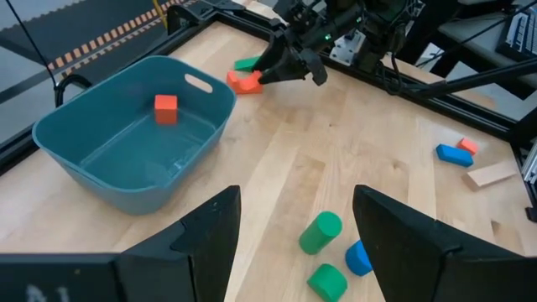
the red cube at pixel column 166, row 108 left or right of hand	left
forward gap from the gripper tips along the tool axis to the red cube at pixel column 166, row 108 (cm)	29
